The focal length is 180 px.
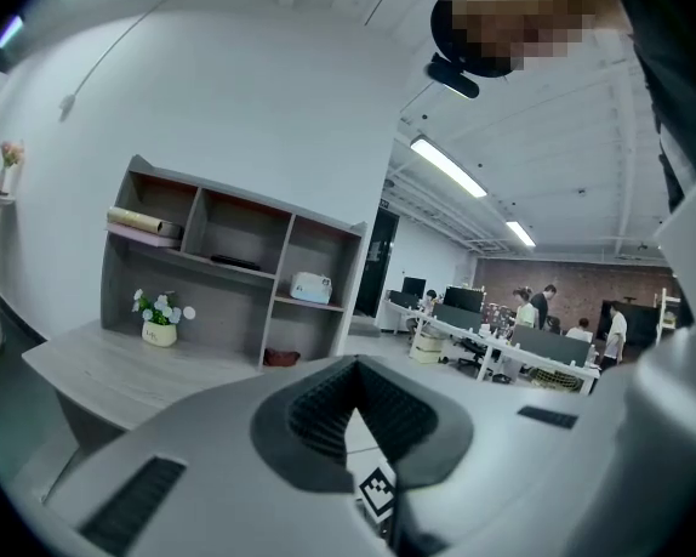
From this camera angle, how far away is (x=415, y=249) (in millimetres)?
3932

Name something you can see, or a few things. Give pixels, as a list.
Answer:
- desk [109, 365]
- flower pot [159, 324]

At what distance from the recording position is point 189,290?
0.533 metres

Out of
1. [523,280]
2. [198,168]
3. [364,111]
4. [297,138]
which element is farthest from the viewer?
[523,280]

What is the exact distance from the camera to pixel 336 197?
68.6 centimetres

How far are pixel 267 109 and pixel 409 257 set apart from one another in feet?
12.411

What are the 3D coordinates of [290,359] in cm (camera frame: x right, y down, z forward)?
(-21.3, 30.2, 63.4)

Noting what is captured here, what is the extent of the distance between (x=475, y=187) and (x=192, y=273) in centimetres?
252.4

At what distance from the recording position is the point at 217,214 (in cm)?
53.7

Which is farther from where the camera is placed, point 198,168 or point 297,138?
point 297,138

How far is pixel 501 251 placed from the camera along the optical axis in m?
3.982

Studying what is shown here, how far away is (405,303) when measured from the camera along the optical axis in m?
3.258

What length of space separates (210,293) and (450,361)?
351.0 cm

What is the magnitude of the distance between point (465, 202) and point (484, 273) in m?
2.733

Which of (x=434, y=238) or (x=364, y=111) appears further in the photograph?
(x=434, y=238)

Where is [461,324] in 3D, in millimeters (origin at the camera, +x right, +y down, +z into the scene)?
(1454, 609, 2093)

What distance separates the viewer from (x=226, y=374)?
465mm

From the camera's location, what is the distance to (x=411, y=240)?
388.8 centimetres
